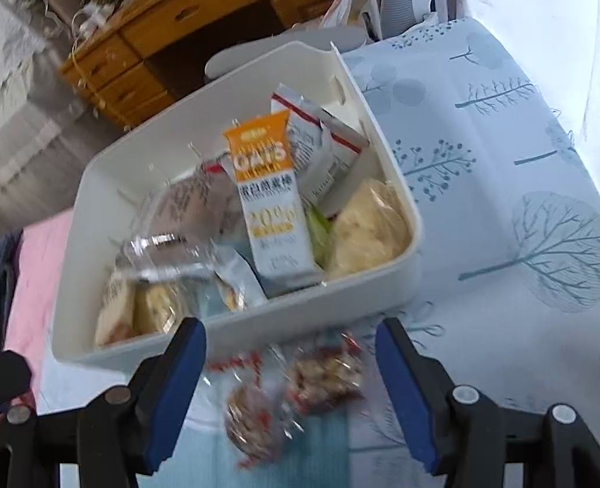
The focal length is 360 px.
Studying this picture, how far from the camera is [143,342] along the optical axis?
20.9cm

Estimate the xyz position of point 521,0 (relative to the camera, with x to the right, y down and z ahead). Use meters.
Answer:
(0.206, -0.219, 0.223)

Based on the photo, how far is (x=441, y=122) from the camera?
295 mm

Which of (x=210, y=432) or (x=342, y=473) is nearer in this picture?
(x=342, y=473)

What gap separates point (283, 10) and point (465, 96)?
819 mm

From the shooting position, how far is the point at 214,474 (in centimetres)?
23.5

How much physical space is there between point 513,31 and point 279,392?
1.284 feet

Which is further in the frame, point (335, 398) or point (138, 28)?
point (138, 28)

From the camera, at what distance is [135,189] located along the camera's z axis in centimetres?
40.7

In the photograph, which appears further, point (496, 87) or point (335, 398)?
point (496, 87)

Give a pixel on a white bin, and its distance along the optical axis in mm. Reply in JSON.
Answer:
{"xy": [225, 343], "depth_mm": 234}

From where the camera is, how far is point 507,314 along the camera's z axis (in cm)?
20.8

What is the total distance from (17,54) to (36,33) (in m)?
0.123

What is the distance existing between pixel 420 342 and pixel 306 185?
0.140m

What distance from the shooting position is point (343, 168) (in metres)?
0.297

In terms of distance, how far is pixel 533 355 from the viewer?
0.620 feet

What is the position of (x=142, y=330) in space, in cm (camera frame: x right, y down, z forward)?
(-12.6, 7.1, 26.3)

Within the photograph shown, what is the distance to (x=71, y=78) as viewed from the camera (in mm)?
1024
